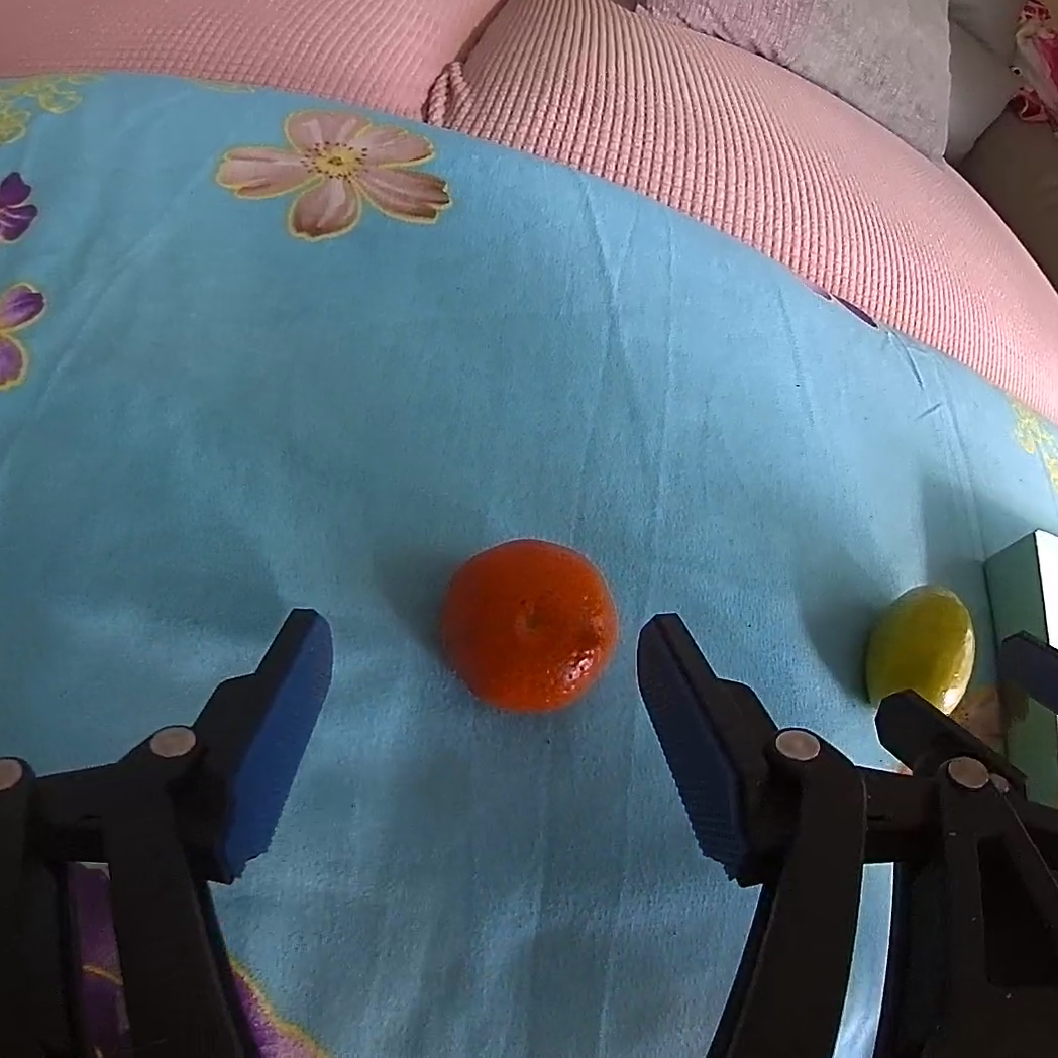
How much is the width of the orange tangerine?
Around 0.039 metres

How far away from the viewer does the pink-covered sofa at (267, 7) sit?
Around 0.310 metres

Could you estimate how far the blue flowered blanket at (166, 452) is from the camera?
Around 0.144 metres

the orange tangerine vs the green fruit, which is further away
The green fruit

